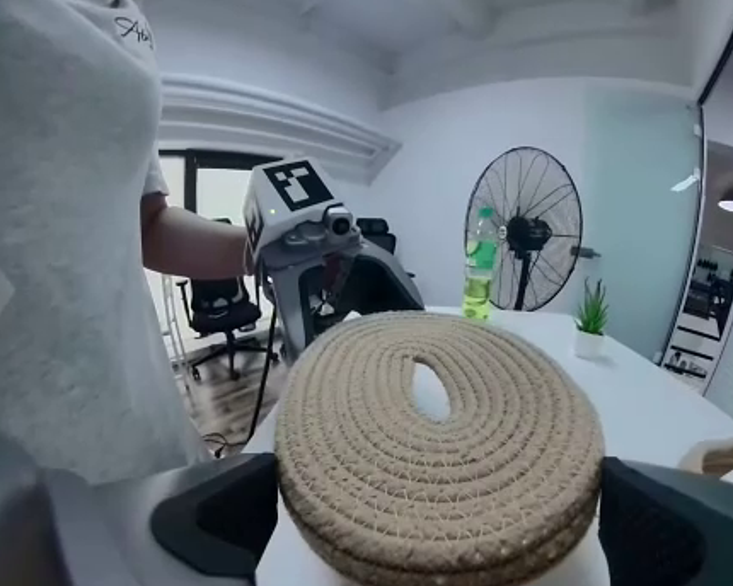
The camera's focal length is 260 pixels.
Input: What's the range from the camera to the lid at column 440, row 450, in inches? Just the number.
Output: 2.8
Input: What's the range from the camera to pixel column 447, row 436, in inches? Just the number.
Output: 3.0
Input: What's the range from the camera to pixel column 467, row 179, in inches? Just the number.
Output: 85.6
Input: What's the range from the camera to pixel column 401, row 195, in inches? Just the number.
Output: 110.4
